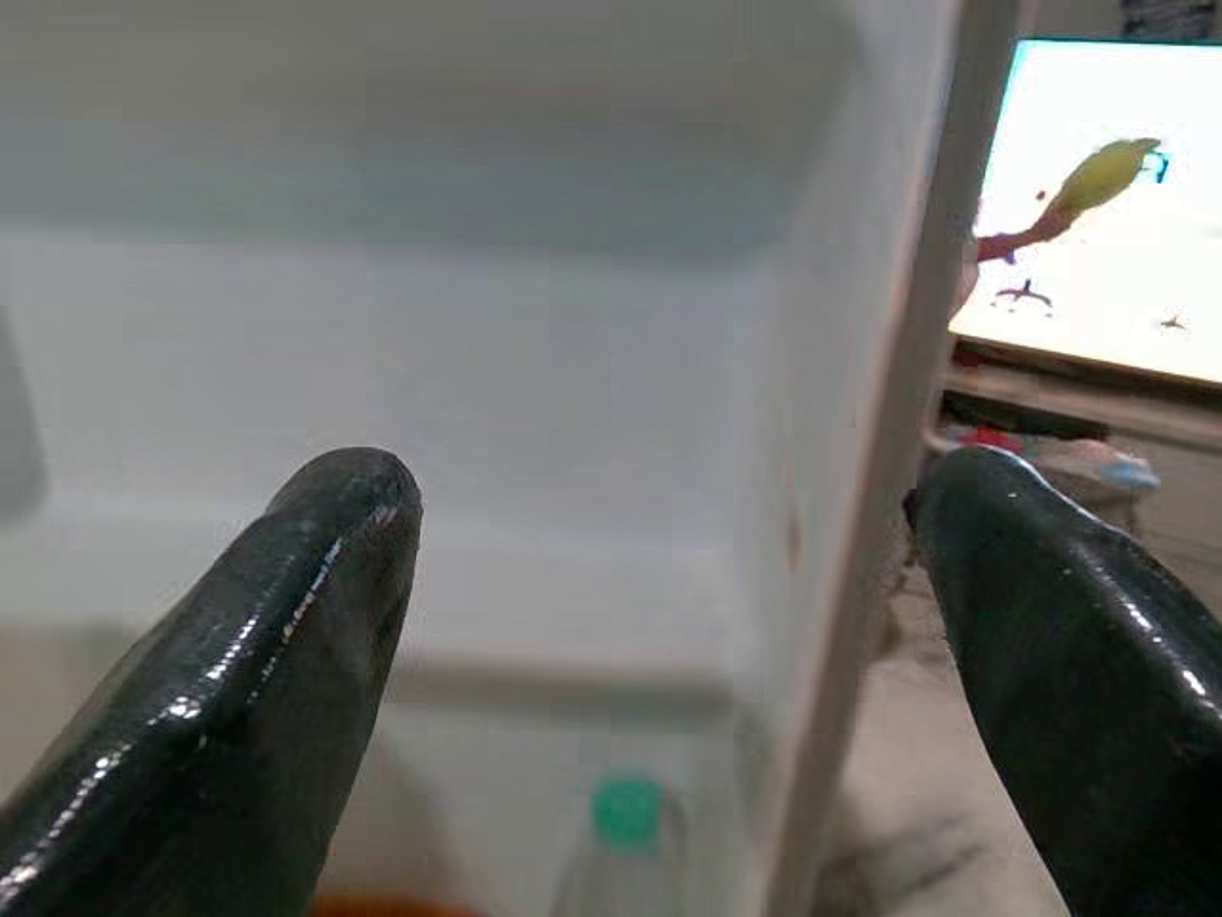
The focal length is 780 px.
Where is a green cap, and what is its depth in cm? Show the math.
Location: (625, 807)
Edge pixels: (592, 812), (661, 812)
Size in pixels = 661 - 592 = 69 px
Actual size ≈ 3.0 cm
Depth = focal length * actual size / size in pixels = 780 * 3.0 / 69 = 33.9 cm
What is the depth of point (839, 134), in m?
0.210
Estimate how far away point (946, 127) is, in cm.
17.2
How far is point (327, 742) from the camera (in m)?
0.071
